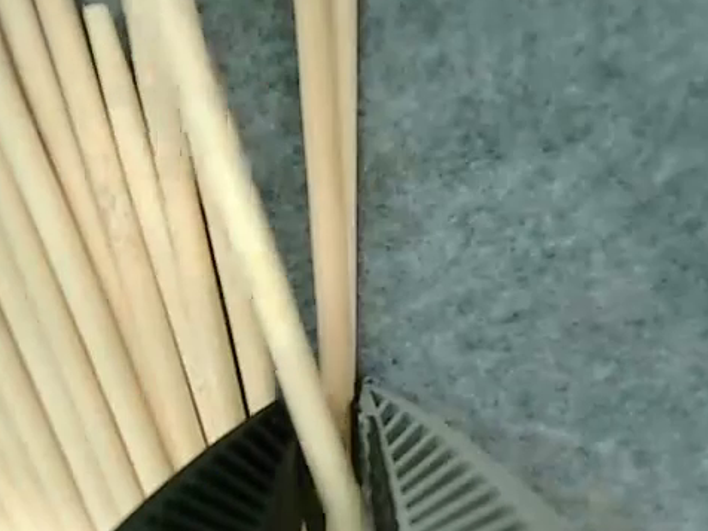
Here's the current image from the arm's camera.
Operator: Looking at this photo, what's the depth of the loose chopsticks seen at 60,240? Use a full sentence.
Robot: In this image, the depth of the loose chopsticks seen at 60,240 is roughly 11.2 centimeters.
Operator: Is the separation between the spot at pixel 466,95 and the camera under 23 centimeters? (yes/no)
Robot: yes
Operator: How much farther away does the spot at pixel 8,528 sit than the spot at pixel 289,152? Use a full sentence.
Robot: The front-to-back separation from the spot at pixel 289,152 back to the spot at pixel 8,528 is 2.1 centimeters.
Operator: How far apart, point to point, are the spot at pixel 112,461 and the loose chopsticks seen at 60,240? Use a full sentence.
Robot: Going straight from the spot at pixel 112,461 to the loose chopsticks seen at 60,240 covers 4.1 centimeters.
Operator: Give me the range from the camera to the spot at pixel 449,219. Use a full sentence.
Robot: Relative to the camera, the spot at pixel 449,219 sits at a depth of 10.9 centimeters.
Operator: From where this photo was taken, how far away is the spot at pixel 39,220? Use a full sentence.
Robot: In this image, the depth of the spot at pixel 39,220 is roughly 11.2 centimeters.
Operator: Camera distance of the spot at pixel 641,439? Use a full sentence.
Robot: The distance from the camera to the spot at pixel 641,439 is 11.5 centimeters.
